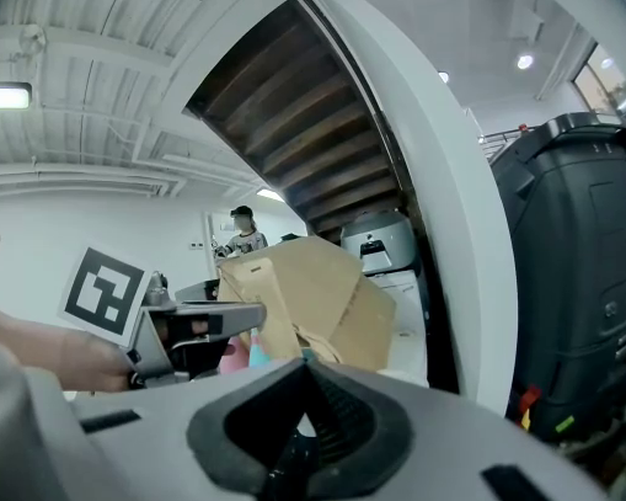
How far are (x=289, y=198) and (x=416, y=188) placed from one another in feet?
4.699

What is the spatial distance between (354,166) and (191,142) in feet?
6.149

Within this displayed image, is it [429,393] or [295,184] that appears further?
[295,184]

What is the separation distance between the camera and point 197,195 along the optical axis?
256.0 cm

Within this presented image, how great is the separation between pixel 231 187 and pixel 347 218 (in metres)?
1.890

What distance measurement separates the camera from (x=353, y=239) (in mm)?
1312

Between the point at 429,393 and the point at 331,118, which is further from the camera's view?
the point at 331,118

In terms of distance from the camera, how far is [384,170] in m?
1.768

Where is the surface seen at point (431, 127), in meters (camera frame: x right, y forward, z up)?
(0.290, 0.379, 0.311)

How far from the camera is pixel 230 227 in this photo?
2.912m

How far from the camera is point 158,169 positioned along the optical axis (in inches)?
70.76

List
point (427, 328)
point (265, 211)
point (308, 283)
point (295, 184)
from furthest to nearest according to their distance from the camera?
point (265, 211) → point (295, 184) → point (427, 328) → point (308, 283)

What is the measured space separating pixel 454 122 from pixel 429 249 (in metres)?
1.858

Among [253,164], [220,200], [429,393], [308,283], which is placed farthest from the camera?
[220,200]

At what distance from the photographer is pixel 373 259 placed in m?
1.229

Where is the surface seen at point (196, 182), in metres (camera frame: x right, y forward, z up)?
(-1.805, 2.561, 1.090)

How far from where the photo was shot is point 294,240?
2.133 feet

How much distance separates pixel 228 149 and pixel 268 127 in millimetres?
752

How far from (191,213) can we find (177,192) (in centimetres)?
36.2

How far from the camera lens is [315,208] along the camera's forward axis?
2.399 m

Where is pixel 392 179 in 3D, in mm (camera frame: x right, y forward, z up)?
(840, 1840, 764)

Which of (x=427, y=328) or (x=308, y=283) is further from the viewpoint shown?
(x=427, y=328)

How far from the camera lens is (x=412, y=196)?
6.554 ft
